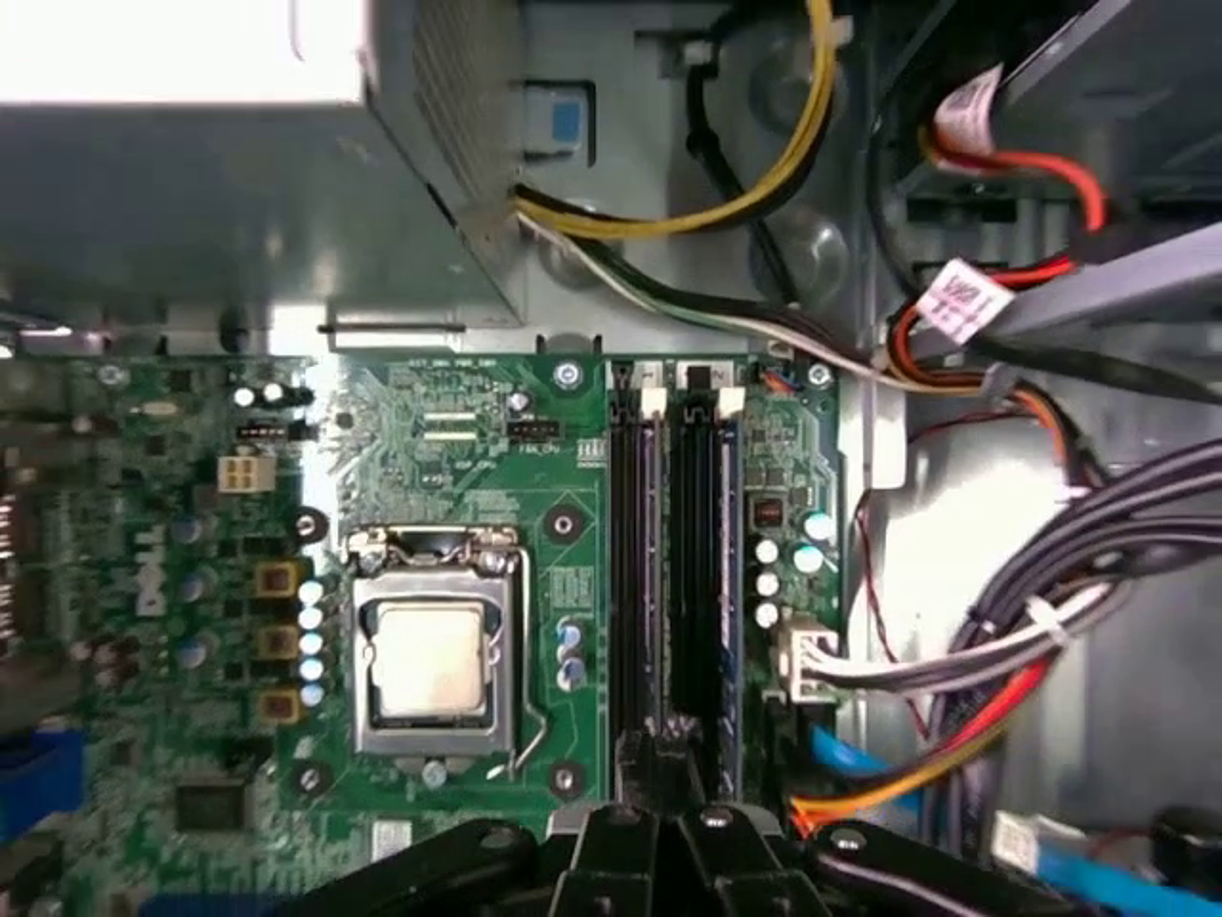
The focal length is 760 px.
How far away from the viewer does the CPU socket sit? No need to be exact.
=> 216 millimetres
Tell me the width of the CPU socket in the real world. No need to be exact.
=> 47 millimetres
